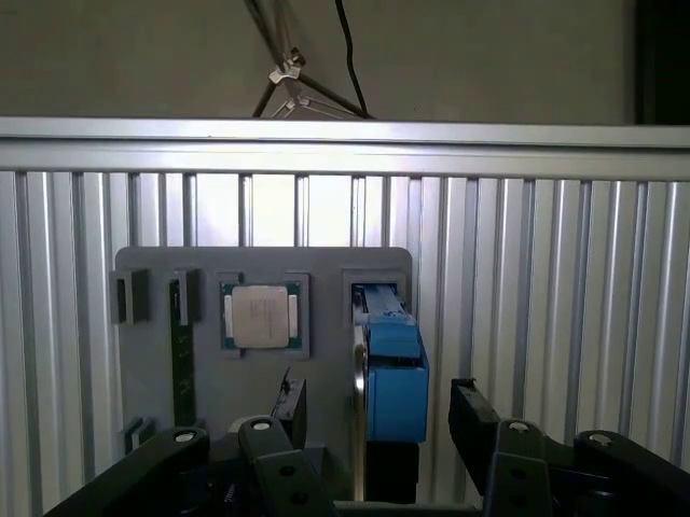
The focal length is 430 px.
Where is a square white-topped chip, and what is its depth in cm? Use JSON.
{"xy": [260, 306], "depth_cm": 27.8}
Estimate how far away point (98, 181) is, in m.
0.294
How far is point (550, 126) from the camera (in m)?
0.292
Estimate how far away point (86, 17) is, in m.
1.041
